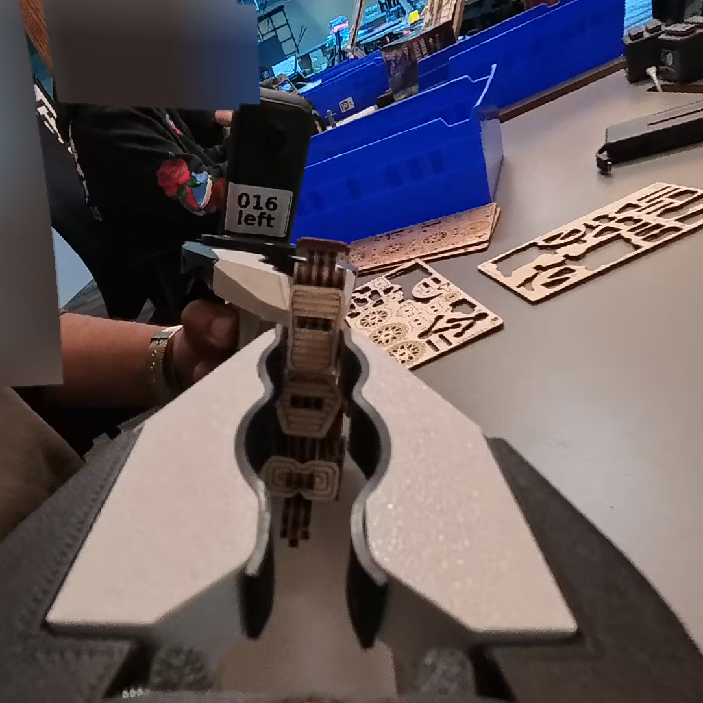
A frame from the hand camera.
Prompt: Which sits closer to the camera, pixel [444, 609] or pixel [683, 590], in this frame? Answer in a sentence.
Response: That's pixel [444, 609].

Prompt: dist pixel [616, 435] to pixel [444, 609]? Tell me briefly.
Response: Roughly 8.8 inches.

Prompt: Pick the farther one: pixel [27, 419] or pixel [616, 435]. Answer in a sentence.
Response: Pixel [27, 419] is more distant.

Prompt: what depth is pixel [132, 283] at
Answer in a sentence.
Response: I'd say 49.9 inches.

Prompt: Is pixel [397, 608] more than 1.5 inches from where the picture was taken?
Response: yes

